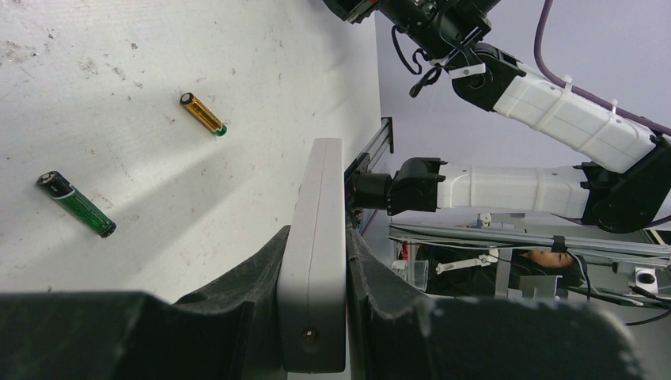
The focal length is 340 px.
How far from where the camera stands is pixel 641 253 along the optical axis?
0.74 m

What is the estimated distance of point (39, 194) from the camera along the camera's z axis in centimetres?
16.3

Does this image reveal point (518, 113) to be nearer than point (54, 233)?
No

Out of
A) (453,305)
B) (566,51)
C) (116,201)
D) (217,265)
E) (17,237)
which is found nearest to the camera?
(453,305)

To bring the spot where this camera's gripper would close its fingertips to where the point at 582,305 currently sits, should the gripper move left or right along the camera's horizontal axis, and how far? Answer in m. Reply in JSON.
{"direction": "right", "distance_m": 0.029}

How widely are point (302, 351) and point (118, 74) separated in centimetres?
18.8

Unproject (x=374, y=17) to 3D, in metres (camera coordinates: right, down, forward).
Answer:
(0.080, -0.344, 0.665)

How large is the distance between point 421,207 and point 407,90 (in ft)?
1.21

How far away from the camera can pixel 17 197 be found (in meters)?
0.15

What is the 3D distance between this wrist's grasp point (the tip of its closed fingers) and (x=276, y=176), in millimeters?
227

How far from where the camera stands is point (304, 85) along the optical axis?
16.18 inches

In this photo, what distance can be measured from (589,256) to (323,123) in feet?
2.38

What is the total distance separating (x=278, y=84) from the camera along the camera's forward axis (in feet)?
1.18

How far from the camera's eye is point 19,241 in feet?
0.51

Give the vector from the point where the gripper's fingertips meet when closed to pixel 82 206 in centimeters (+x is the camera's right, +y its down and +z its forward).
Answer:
(-12.5, -1.1, 2.6)

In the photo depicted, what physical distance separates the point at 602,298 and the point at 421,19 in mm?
693

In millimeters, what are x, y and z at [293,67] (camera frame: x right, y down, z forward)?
(-45, -142, 384)

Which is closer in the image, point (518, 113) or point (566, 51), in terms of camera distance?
point (518, 113)

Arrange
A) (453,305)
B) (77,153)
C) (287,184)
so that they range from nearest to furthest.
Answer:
(453,305), (77,153), (287,184)

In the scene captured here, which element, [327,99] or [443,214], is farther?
[443,214]

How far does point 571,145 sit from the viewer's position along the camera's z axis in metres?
0.42

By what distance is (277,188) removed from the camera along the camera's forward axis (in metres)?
0.37

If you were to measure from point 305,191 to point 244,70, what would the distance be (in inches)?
7.94

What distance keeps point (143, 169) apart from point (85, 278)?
0.07m

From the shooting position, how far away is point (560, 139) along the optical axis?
16.50 inches

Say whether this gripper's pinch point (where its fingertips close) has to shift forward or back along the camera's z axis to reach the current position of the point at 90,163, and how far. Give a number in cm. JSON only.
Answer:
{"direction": "forward", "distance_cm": 3.5}

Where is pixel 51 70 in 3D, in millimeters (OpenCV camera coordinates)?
(-137, -60, 164)
